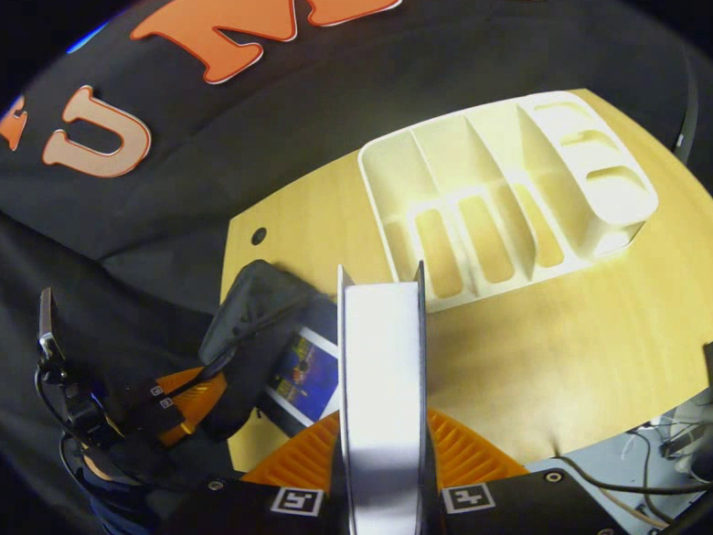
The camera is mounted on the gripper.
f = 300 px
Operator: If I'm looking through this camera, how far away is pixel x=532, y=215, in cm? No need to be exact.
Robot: About 40 centimetres from the camera.
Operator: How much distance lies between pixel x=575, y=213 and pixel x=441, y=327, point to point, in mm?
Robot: Roughly 266 millimetres.
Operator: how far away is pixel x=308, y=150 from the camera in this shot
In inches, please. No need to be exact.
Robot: 25 inches.
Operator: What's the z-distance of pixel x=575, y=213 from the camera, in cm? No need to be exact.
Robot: The depth is 29 centimetres.
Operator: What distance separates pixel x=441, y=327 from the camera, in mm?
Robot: Maybe 408 millimetres.
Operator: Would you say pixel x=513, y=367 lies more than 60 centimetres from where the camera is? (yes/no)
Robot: No.
